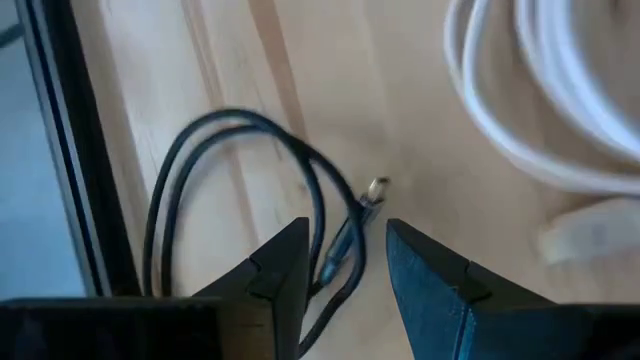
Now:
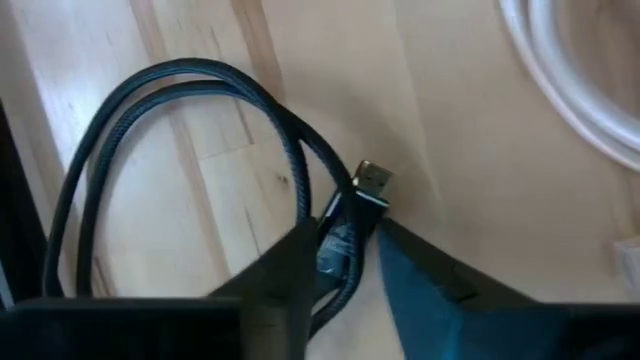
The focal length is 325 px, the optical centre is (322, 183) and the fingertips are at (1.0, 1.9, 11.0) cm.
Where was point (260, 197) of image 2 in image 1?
[286, 201]
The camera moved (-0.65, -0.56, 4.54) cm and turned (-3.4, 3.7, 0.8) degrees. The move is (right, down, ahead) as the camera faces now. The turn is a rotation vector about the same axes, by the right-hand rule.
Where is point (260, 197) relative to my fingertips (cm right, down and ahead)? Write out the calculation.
Match in image 1: (286, 201)
Lens distortion: small, but the parallax is too slight for a reliable depth
Estimated depth ≈ 12.0 cm
Right of the camera = (x - centre x) · depth / focal length = (260 - 322) · 12.0 / 325 = -2.3 cm
Down from the camera = (y - centre y) · depth / focal length = (197 - 183) · 12.0 / 325 = 0.5 cm
Offset = (right, down, depth) - fingertips = (-2.3, 0.5, 12.0) - (1.0, 1.9, 11.0) = (-3.3, -1.4, 1.0) cm
Between the fingers? maybe
